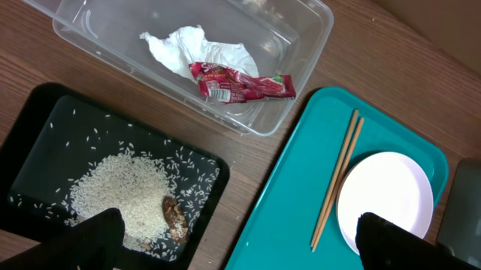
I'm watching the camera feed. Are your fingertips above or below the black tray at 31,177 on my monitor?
Below
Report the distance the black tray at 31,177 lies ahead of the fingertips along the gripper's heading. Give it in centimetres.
19.5 cm
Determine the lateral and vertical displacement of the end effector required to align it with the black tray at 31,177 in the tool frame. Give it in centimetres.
Left 28.2 cm, down 12.1 cm
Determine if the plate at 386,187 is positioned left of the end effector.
No
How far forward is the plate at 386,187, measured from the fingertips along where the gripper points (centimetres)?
27.2 cm
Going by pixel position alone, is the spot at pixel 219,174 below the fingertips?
No
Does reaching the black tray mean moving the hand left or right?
Left
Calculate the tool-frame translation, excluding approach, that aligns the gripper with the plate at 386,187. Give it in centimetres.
Right 25.5 cm, down 19.6 cm
